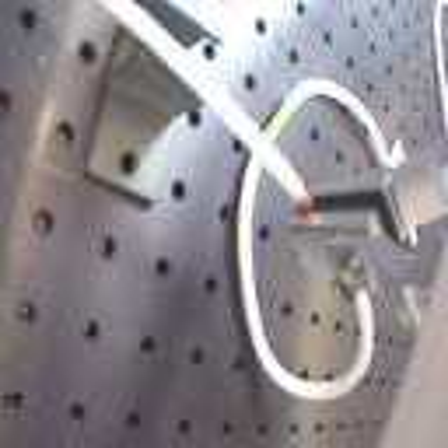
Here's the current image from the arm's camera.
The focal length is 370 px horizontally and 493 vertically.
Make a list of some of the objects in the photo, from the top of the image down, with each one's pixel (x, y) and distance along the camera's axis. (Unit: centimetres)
white cable: [309, 89], 18.7 cm
metal plate: [120, 320], 13.2 cm

